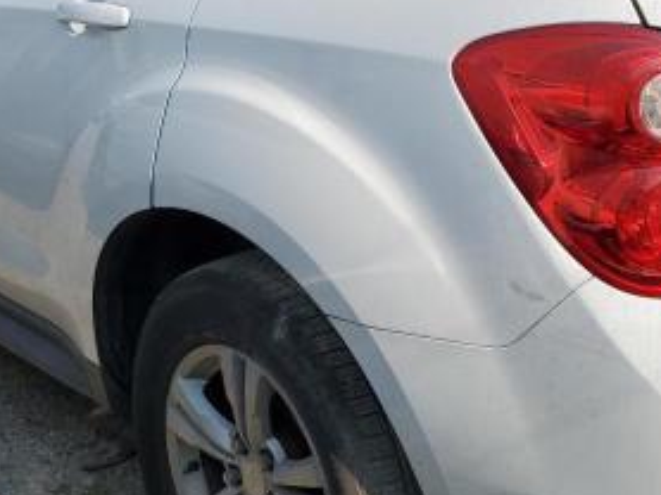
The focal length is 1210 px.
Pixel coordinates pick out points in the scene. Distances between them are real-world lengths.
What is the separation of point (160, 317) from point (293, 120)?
0.57 metres

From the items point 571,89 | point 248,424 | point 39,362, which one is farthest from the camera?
point 39,362

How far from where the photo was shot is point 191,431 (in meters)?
2.42

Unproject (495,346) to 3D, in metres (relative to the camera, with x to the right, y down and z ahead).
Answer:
(0.24, 0.14, 1.77)

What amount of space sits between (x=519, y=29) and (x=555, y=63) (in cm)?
8

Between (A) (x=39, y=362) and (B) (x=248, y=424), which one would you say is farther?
(A) (x=39, y=362)

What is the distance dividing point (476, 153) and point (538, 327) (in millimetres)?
264

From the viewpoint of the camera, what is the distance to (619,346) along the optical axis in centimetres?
167

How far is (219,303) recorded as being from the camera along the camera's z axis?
2191 mm

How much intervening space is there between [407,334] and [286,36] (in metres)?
0.55

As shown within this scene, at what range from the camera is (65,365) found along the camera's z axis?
9.33 feet

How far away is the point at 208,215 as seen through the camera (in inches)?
85.1

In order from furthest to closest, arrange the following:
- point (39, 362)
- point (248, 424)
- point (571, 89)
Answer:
point (39, 362), point (248, 424), point (571, 89)

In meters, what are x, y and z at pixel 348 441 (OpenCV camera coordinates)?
(0.03, 0.32, 2.01)

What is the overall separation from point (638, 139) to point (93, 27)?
48.4 inches

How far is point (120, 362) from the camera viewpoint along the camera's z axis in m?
2.70

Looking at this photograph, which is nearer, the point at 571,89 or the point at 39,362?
the point at 571,89

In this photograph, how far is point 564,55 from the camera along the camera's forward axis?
5.56 ft

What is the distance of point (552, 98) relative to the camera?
170 cm

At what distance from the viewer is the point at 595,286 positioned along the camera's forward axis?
5.52 feet

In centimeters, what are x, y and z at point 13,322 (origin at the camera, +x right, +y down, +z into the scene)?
(-77, 18, 304)

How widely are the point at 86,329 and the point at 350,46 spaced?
3.52ft
